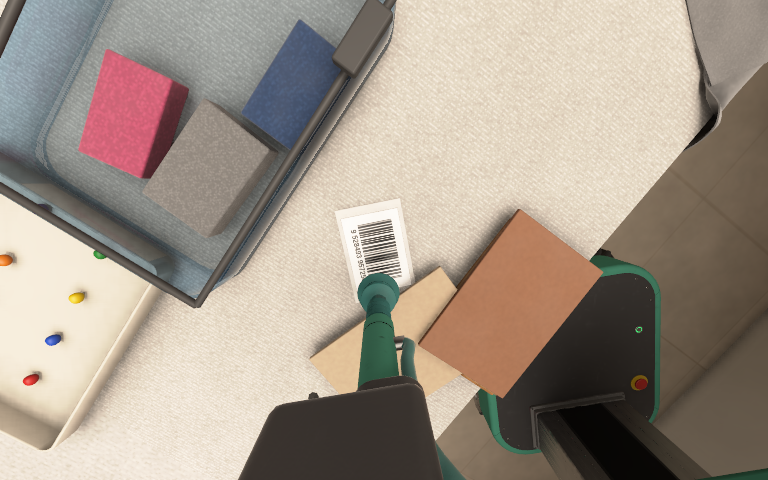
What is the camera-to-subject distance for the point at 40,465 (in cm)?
30.4

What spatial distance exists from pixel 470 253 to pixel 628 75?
199 mm

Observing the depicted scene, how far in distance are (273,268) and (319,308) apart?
5.7 cm

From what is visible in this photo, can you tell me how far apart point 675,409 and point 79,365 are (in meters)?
1.743

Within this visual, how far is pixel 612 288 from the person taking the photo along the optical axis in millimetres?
773

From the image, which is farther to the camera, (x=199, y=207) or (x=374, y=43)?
(x=199, y=207)

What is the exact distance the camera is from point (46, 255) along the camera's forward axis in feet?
0.856

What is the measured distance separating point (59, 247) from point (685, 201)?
4.987ft

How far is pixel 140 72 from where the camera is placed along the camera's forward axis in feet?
0.704

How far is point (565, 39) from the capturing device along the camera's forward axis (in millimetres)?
241

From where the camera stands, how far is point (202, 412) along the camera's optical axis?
297 millimetres

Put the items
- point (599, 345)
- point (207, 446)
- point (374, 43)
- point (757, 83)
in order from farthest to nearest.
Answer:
1. point (757, 83)
2. point (599, 345)
3. point (207, 446)
4. point (374, 43)

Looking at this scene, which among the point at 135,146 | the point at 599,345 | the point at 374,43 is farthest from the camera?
the point at 599,345

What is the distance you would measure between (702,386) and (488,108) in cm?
155.7

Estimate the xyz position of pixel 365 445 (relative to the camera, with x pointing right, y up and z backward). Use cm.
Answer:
(-0.3, -3.2, -4.6)

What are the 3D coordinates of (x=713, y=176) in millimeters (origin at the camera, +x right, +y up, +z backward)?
(1112, 214, -986)

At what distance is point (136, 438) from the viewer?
11.85 inches

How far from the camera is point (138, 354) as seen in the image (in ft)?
0.931

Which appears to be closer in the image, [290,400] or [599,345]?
[290,400]

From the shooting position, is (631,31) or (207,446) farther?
(207,446)

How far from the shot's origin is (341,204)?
0.858 ft

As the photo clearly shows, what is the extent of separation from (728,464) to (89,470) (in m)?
1.631

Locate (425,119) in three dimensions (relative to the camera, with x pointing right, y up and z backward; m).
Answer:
(0.035, 0.103, -0.250)
